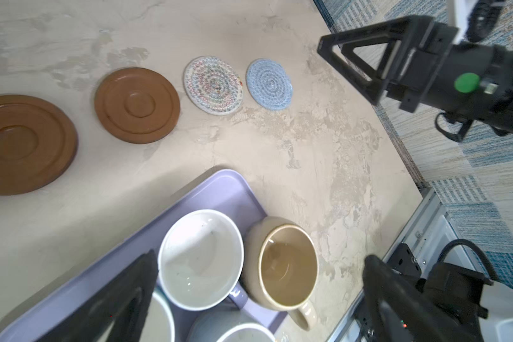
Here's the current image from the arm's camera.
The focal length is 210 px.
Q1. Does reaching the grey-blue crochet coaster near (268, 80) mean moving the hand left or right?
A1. To center on the grey-blue crochet coaster near (268, 80), the arm must translate right.

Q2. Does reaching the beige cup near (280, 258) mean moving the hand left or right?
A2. To center on the beige cup near (280, 258), the arm must translate right.

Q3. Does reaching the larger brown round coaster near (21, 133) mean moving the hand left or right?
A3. To center on the larger brown round coaster near (21, 133), the arm must translate left.

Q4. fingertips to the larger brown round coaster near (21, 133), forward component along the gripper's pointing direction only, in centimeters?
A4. The along-axis distance from the fingertips to the larger brown round coaster near (21, 133) works out to 16.8 centimeters.

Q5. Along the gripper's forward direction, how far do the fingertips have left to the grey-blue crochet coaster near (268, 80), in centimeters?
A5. To be level with the grey-blue crochet coaster near (268, 80), the gripper must still advance 37.6 centimeters.

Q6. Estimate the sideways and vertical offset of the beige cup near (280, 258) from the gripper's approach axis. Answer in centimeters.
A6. To center the beige cup near (280, 258) on the tool axis, the gripper moves 3.4 centimeters to the right and 18.3 centimeters down.

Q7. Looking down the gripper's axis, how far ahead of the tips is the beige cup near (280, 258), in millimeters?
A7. In the pointing direction, the distance still to close between the jaws and the beige cup near (280, 258) is 142 millimeters.

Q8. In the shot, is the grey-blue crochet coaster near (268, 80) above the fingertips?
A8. Yes.

